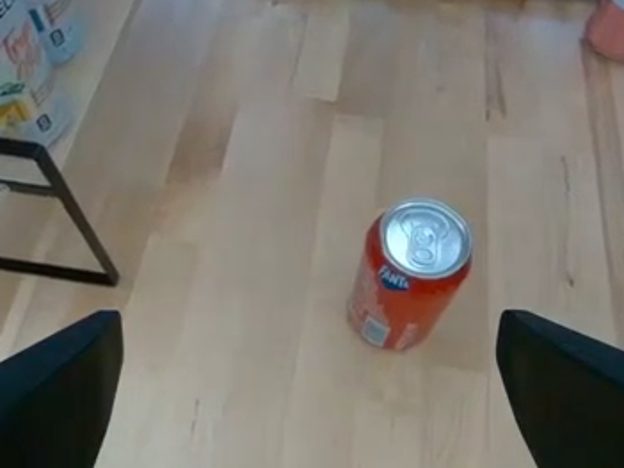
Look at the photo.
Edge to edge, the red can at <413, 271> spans 59 mm.
